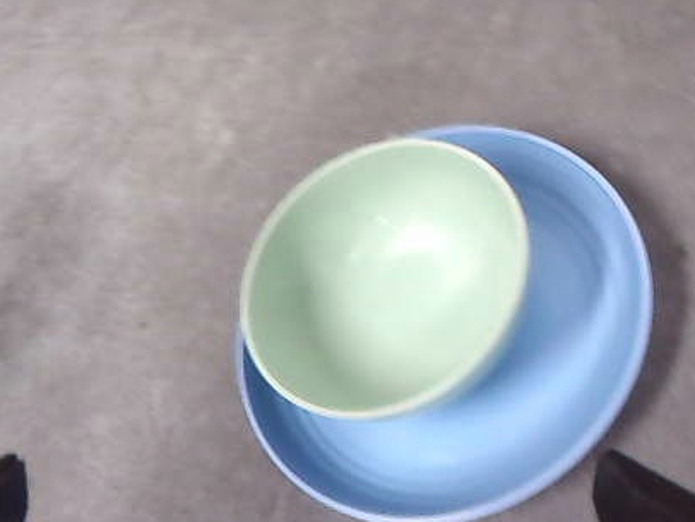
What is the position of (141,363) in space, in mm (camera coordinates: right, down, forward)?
(-123, 61, 453)

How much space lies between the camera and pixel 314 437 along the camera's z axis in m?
0.37

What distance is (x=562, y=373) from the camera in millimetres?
342

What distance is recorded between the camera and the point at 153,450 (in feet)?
1.38

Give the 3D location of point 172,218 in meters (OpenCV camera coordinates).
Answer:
(-0.114, -0.028, 0.496)

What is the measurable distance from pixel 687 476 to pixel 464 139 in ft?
0.62

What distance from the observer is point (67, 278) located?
1.689 feet

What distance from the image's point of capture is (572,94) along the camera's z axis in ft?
1.34

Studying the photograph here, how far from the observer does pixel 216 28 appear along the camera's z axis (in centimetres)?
56.2

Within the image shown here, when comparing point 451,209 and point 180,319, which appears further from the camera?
point 180,319

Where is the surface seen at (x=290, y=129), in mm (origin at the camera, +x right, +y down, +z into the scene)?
(-36, -82, 484)

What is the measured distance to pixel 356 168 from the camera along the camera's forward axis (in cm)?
38.3

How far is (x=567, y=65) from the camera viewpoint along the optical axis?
41.8cm

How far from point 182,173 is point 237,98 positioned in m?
0.06

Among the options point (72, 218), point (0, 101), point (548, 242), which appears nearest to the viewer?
point (548, 242)

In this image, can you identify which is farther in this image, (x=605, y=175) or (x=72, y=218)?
(x=72, y=218)

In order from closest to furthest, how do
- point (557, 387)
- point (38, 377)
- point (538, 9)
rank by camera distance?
point (557, 387), point (538, 9), point (38, 377)

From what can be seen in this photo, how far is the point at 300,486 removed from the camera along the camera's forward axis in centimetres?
34.6

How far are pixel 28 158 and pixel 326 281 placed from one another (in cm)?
32.0

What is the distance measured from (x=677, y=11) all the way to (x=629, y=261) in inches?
5.91

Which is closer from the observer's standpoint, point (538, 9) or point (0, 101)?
point (538, 9)

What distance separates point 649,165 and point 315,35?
0.777ft

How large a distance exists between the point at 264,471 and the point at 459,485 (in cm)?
10.7
